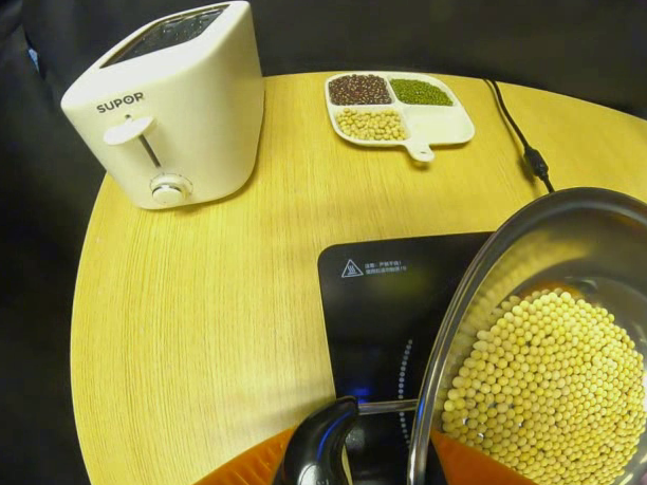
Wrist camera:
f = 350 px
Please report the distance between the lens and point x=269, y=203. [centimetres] Roughly 28.9 centimetres.
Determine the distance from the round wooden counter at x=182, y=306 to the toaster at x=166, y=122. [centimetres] Roughly 15.7 centimetres.
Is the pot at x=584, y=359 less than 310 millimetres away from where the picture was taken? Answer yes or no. Yes.
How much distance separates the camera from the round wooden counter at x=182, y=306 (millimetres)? Roughly 244 millimetres.
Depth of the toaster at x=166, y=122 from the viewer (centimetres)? Roughly 20.6 centimetres.
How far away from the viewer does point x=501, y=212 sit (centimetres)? Roughly 27.9 centimetres.
